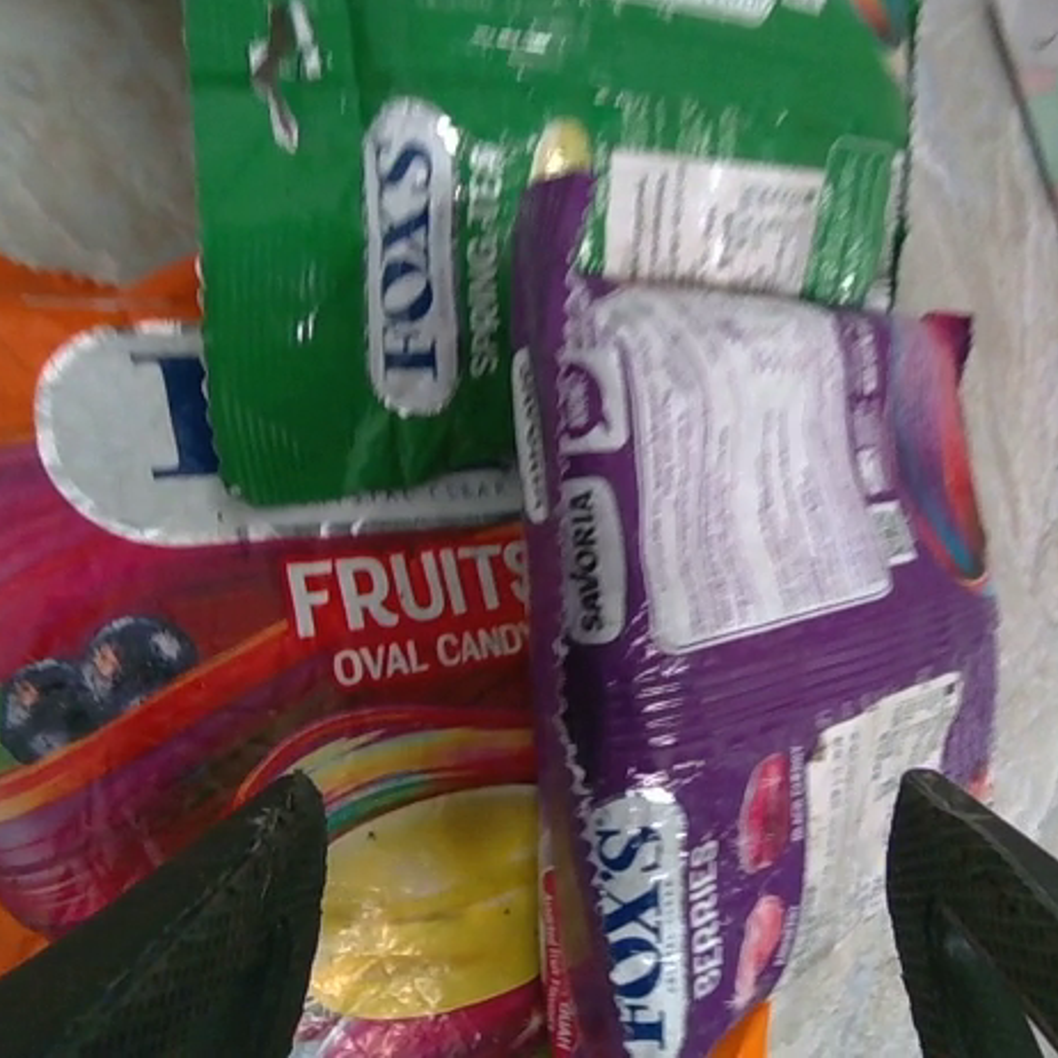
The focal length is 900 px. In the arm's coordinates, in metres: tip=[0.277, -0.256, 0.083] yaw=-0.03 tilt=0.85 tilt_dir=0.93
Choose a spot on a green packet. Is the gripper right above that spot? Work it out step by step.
Green packet: at (381, 101)
Spot straight below the gripper: (446, 785)
Gap right in the picture ≈ -0.020 m
Gap up in the picture ≈ 0.094 m
Picture right, in the arm's axes = (cos(yaw), sin(yaw)) = (cos(-0.03), sin(-0.03)) = (1.000, -0.030)
Picture up, in the arm's axes = (-sin(yaw), cos(yaw)) = (0.030, 1.000)
Move = gap right × picture right + gap up × picture up = -0.020 × (1.000, -0.030) + 0.094 × (0.030, 1.000) = (-0.017, 0.095) m
Target = tip + move = (0.277, -0.256) + (-0.017, 0.095) = (0.260, -0.161) m
Distance to move = √((-0.017)² + 0.095²) = 0.097 m
Lined up (within 0.02 m)? 0.097 ≥ 0.02, so no
